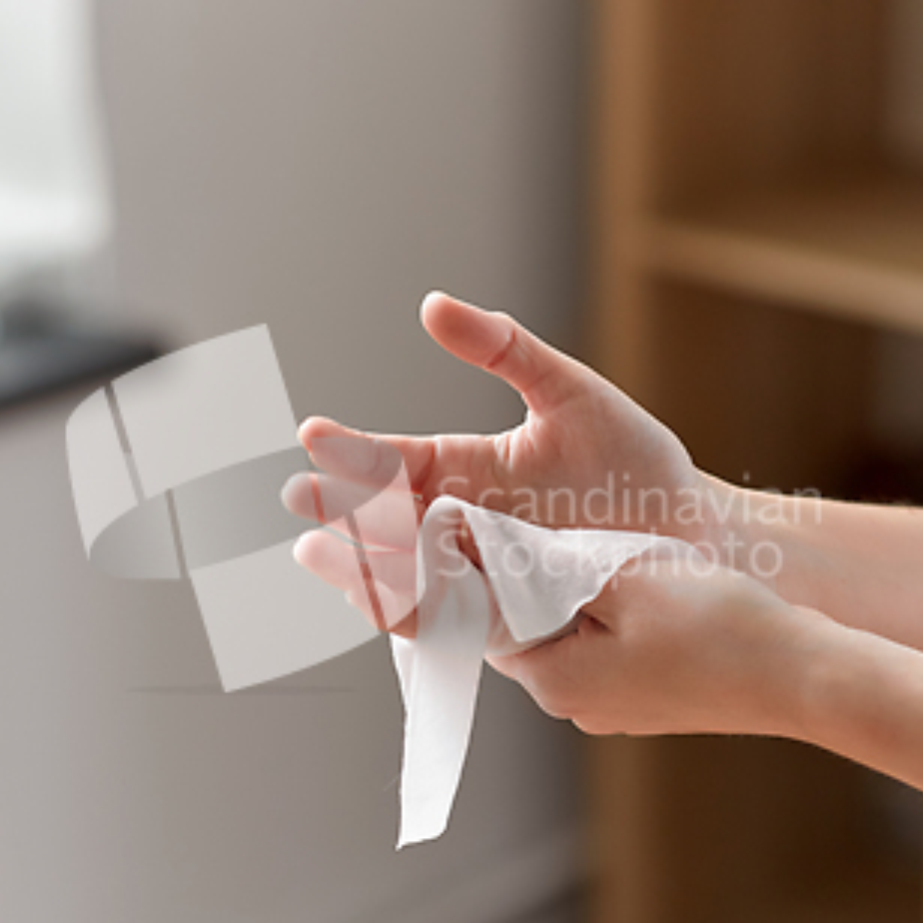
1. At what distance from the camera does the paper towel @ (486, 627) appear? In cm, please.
about 102.2 cm
